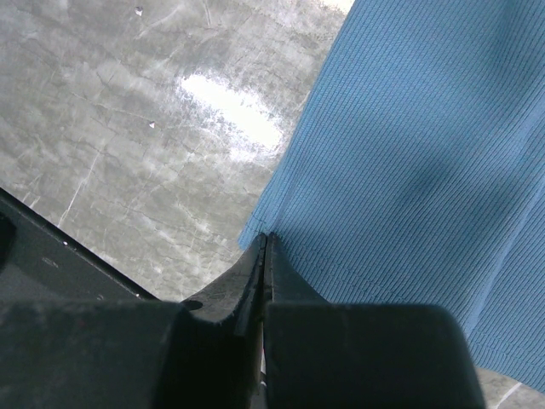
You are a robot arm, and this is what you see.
sensor-to-pixel 279,129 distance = 137 millimeters.
spatial distance pixel 233,132 to pixel 304,109 = 32 millimeters.
pixel 381,77 camera depth = 120 millimeters.
farther target (pixel 304,109, pixel 177,196) = Pixel 177,196.
